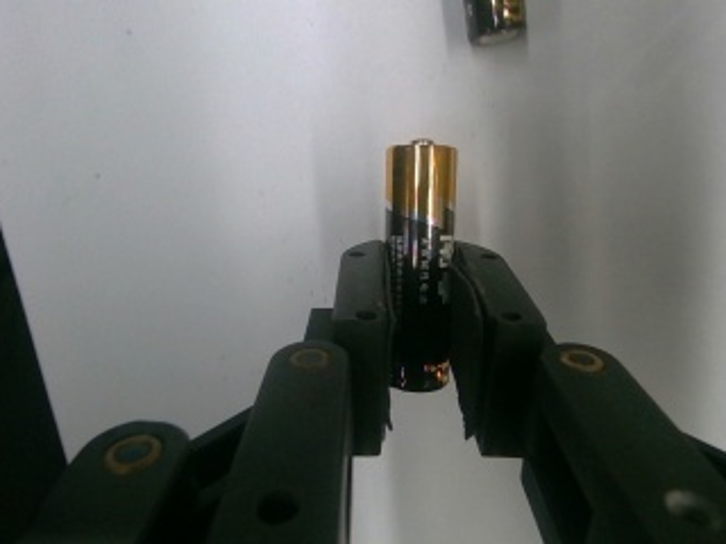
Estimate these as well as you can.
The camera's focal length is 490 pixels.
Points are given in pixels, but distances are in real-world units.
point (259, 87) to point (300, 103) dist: 11 millimetres.
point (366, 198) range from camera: 134 millimetres.
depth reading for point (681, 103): 129 millimetres.
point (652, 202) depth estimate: 134 millimetres.
